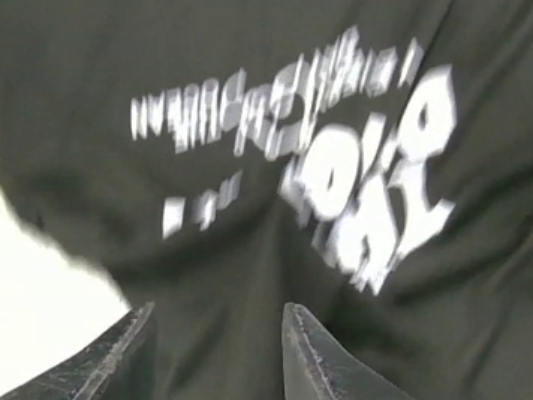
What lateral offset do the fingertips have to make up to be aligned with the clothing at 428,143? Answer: Right: 119 mm.
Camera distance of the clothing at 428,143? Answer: 356 mm.
